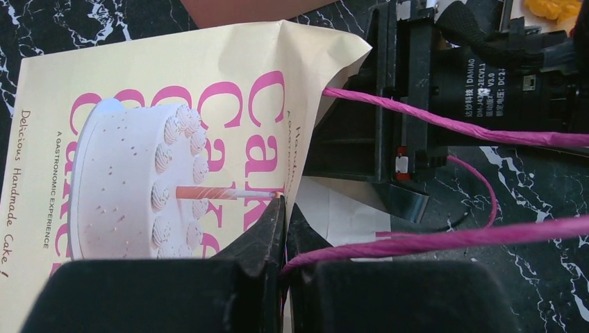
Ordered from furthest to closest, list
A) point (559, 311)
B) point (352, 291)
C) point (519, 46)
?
point (559, 311) > point (519, 46) > point (352, 291)

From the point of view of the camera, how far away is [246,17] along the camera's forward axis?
30.7 cm

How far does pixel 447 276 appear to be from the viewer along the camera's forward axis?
33mm

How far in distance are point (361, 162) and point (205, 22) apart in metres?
0.221

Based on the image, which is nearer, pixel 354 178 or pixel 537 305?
pixel 354 178

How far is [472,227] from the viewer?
11.01 inches

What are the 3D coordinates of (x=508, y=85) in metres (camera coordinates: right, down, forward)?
(0.103, -0.039, 0.139)

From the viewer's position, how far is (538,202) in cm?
27.6

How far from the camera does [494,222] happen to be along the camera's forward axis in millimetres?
278

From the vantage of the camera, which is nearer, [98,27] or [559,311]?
[559,311]

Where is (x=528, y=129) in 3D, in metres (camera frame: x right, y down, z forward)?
(0.113, -0.019, 0.139)

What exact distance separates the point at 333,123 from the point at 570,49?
115 mm

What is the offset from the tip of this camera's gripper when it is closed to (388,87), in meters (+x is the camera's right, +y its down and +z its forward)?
(0.056, -0.063, 0.012)

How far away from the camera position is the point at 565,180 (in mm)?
277

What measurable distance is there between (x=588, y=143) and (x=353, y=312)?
16.8 cm

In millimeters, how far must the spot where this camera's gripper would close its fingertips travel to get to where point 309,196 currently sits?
148

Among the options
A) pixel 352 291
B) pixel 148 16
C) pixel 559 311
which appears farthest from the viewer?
pixel 148 16

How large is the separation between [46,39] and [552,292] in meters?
0.602

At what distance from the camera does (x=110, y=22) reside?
355 millimetres

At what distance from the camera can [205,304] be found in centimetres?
3.2

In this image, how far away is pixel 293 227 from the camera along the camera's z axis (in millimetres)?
105

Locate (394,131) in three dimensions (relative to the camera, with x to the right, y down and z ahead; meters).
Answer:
(0.060, -0.022, 0.171)

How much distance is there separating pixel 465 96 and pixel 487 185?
175 millimetres

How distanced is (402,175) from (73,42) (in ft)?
1.330

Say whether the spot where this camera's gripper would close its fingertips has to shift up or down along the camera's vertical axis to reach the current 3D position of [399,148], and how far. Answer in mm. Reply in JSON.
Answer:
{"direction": "up", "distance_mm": 31}

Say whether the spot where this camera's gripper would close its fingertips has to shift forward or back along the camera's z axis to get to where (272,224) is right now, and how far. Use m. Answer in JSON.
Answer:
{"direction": "back", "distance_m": 0.041}
